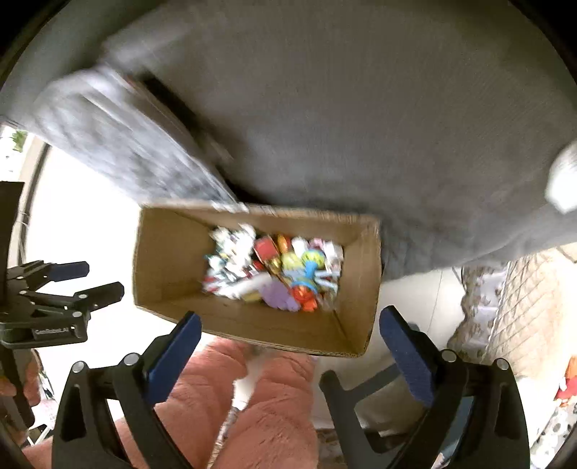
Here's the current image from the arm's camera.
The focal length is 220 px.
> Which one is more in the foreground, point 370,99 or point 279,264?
point 370,99
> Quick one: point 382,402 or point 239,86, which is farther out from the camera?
point 382,402
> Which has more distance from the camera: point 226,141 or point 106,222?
point 106,222
